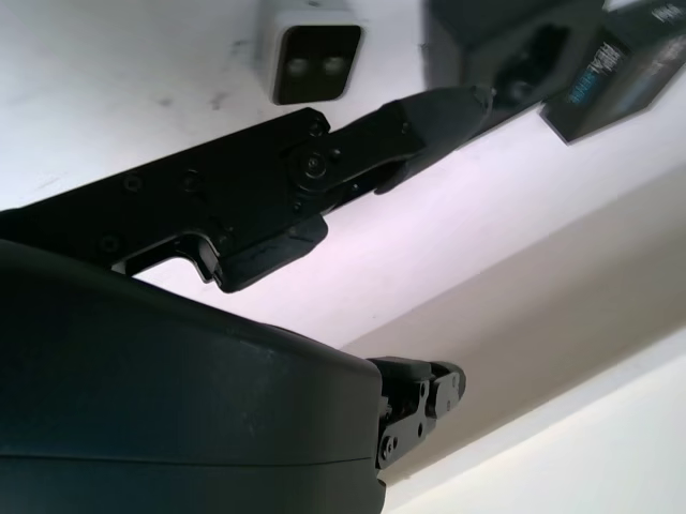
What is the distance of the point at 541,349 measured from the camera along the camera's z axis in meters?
0.905

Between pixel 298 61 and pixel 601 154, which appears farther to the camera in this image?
pixel 601 154

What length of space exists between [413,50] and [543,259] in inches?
30.86

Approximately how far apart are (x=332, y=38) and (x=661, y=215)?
1.015 metres

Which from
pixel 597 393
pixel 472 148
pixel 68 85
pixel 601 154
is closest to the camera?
pixel 68 85

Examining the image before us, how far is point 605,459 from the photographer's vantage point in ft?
2.865

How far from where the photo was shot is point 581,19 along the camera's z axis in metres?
0.221

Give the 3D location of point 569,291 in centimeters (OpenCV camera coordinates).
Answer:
(48.2, 7.5, 92.9)

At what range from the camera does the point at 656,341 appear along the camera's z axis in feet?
2.878

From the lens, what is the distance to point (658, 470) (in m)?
0.860

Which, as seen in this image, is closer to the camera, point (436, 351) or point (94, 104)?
point (94, 104)

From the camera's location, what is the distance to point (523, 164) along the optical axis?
17.84 inches

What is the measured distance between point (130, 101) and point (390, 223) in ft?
0.898

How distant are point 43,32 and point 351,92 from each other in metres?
0.145

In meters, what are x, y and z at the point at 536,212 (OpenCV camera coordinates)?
(0.276, -0.068, 0.629)

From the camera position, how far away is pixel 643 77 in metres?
0.311

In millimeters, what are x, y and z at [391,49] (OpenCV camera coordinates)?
(21, -112, 225)

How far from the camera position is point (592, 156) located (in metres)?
0.533

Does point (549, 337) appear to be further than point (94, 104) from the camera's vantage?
Yes

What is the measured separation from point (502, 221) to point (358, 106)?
0.396 metres

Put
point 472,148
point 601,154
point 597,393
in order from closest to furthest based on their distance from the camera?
point 472,148
point 601,154
point 597,393

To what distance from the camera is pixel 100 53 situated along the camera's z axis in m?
0.165

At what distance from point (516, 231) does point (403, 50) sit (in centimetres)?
50.7
